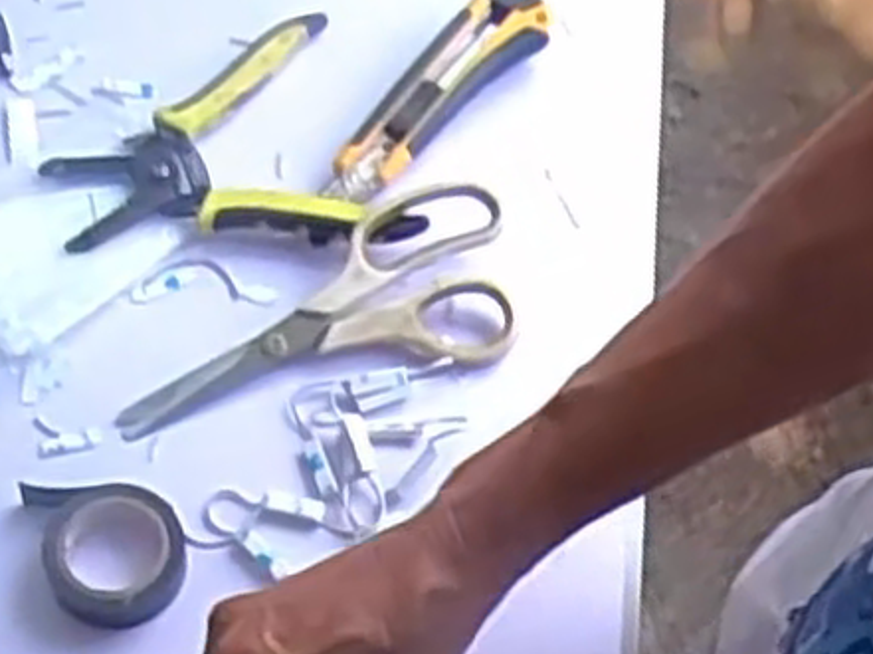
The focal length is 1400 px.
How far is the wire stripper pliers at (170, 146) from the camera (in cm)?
64.9
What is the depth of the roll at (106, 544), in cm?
56.1
